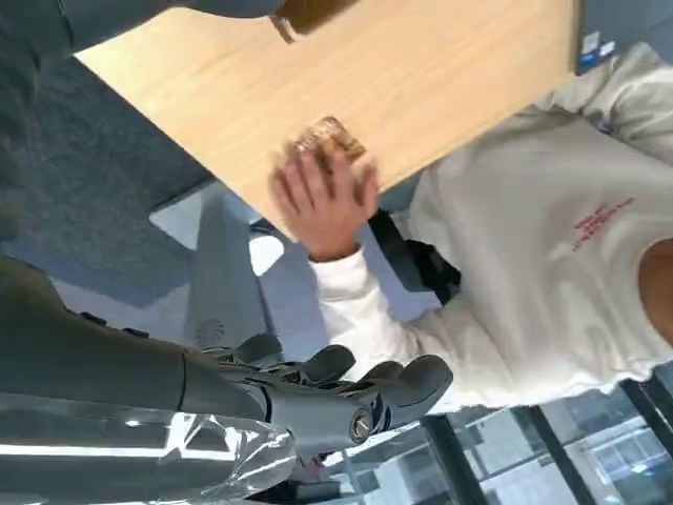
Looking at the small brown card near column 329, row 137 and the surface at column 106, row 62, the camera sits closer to the surface at column 106, row 62.
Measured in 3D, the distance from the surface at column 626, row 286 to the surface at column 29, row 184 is 54.1 in.
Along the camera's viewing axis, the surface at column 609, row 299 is 23.4 in out.
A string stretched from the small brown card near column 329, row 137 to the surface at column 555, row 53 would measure 11.3 in.
